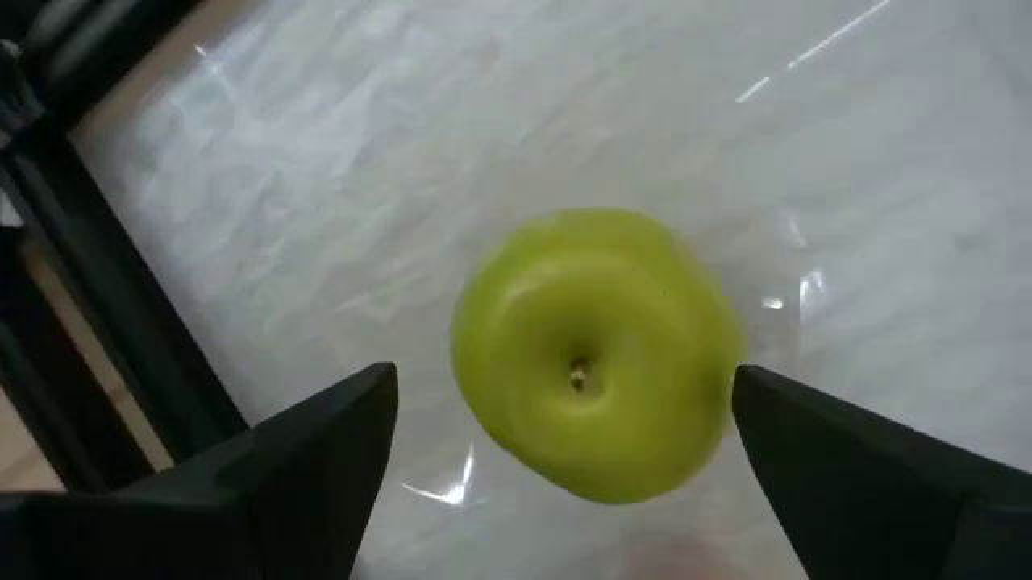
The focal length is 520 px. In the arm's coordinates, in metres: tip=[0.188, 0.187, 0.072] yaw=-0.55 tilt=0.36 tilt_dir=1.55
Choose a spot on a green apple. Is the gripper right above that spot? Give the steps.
Green apple: pixel (592, 374)
Spot straight below the gripper: (580, 361)
Offset right in the picture ≈ 0.003 m
Offset up in the picture ≈ -0.004 m
Picture right, in the arm's axes = (cos(yaw), sin(yaw)) = (cos(-0.55), sin(-0.55)) = (0.853, -0.523)
Picture up, in the arm's axes = (-sin(yaw), cos(yaw)) = (0.523, 0.853)
Move = offset right · picture right + offset up · picture up = 0.003 · (0.853, -0.523) + (-0.004) · (0.523, 0.853) = (0.000, -0.005) m
New position = tip + move = (0.188, 0.187) + (0.000, -0.005) = (0.188, 0.182) m
Distance to move = √(0.000² + (-0.005)²) = 0.005 m
Lined up (within 0.02 m)? 0.005 < 0.02, so yes
